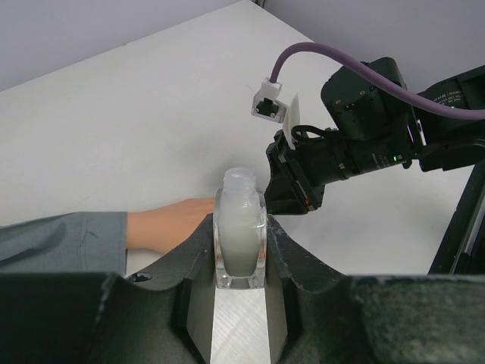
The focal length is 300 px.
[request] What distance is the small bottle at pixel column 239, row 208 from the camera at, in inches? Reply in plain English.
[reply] The small bottle at pixel column 239, row 208 has a depth from the camera of 4.6 in.
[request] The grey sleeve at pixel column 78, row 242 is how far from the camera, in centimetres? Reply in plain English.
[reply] The grey sleeve at pixel column 78, row 242 lies at roughly 33.1 cm from the camera.
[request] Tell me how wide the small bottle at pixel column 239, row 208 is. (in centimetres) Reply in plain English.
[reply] To fit around the small bottle at pixel column 239, row 208, the fingers should spread 2.1 cm.
